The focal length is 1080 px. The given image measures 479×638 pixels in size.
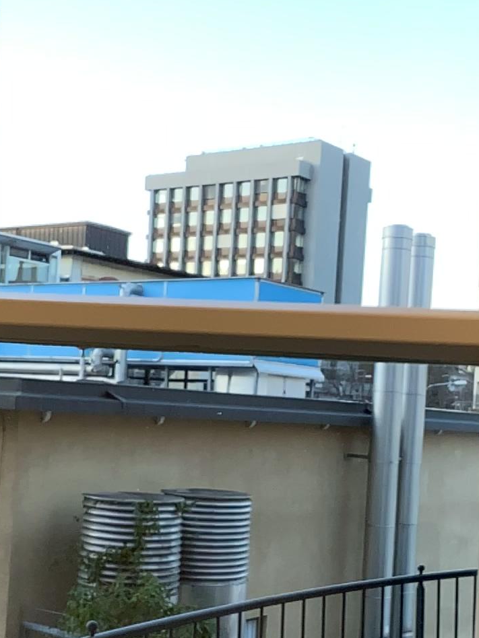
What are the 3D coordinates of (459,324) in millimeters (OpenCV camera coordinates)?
(128, 4, 629)

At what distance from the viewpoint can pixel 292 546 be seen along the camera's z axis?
2836mm

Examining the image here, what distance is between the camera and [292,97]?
2.74 m

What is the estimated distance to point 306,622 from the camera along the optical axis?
9.32 ft

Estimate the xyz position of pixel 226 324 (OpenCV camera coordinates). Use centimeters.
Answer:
(-1, 0, 65)

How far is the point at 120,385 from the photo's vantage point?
5.90 ft

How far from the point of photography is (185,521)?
2120 mm

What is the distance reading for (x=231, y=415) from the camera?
2379 millimetres

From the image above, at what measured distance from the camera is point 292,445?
111 inches

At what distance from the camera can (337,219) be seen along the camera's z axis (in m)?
3.30

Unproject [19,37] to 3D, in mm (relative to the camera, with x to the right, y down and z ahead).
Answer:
(-289, -369, 1462)

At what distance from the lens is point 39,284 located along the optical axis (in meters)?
1.56
